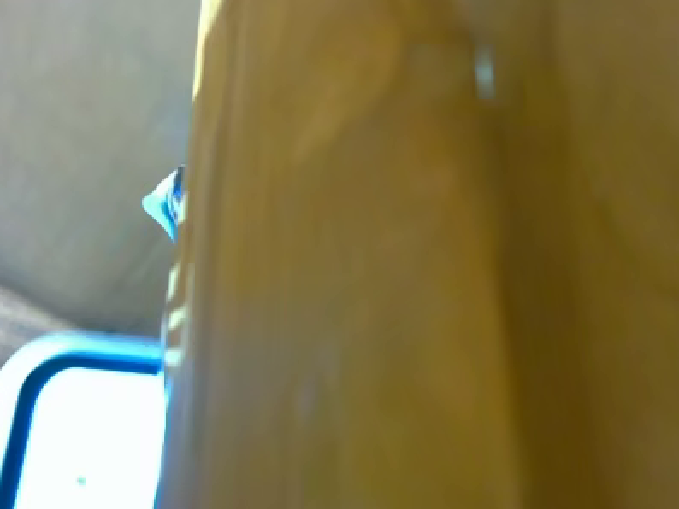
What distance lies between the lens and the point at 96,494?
18.8 centimetres

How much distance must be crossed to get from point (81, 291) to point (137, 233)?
5.7cm

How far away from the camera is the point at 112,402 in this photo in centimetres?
19.9

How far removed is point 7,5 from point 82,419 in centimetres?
14.7

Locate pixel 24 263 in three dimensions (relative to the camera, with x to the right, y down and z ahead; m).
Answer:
(-0.157, 0.005, 0.279)

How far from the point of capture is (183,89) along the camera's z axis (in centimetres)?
20.4

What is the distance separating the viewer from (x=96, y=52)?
0.200 meters

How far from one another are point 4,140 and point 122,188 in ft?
0.168

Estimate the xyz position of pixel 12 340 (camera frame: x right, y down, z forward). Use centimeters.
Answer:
(-15.9, 4.2, 27.4)

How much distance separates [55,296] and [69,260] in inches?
1.20

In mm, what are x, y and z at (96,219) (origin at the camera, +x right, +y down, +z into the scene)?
(-110, -16, 255)

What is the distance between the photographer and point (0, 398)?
17.9cm

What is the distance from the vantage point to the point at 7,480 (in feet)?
0.571

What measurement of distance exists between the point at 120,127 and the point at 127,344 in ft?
0.279

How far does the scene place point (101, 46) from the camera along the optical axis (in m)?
0.198

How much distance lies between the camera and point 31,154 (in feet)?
0.776

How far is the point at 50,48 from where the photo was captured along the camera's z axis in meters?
0.202
